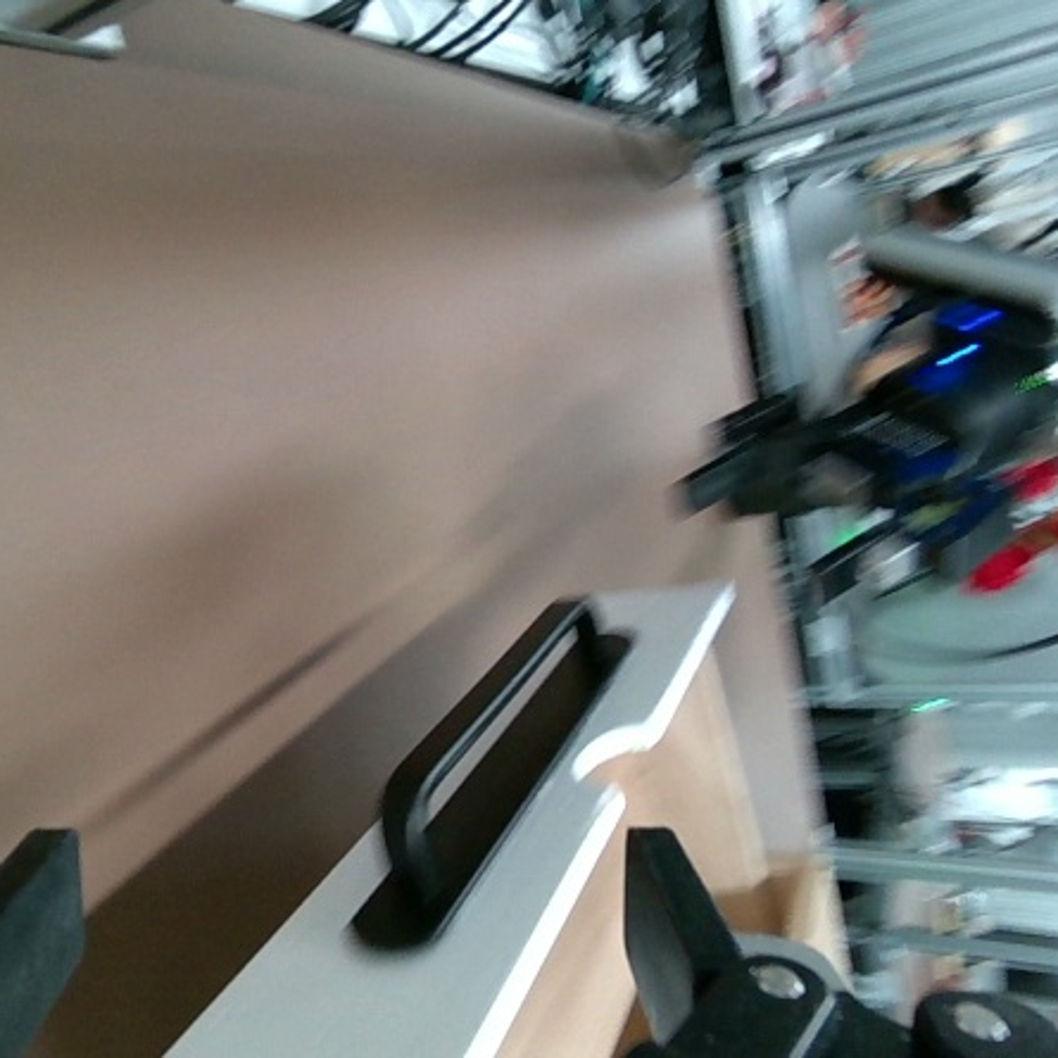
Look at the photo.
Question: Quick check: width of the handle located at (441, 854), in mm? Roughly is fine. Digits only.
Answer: 35

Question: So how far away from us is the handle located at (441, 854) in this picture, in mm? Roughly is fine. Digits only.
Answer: 251

